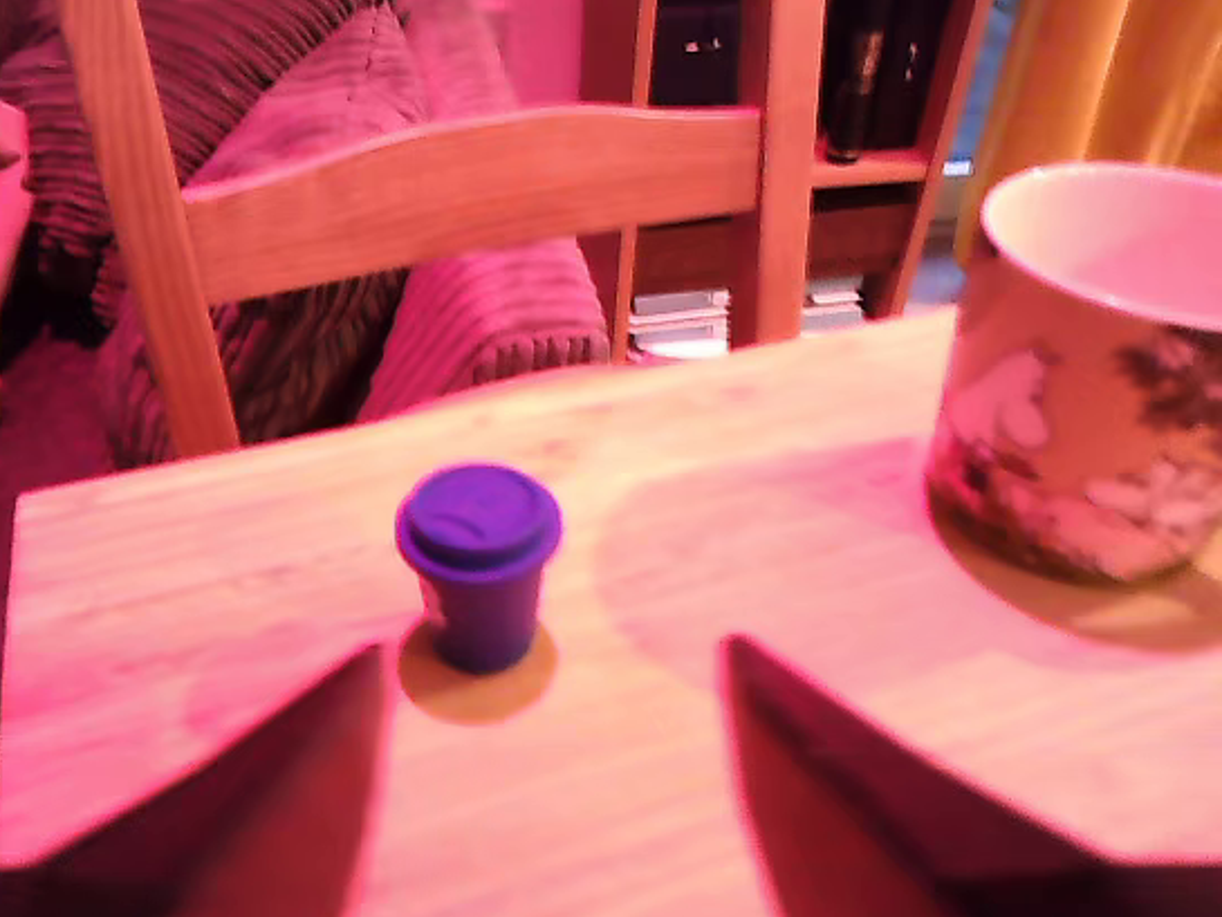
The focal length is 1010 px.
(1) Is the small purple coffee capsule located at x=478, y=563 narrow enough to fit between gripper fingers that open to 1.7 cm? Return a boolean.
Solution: false
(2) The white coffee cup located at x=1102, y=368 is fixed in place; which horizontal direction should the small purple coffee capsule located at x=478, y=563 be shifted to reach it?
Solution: right
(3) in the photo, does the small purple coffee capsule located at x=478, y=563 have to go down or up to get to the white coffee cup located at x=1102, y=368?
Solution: up
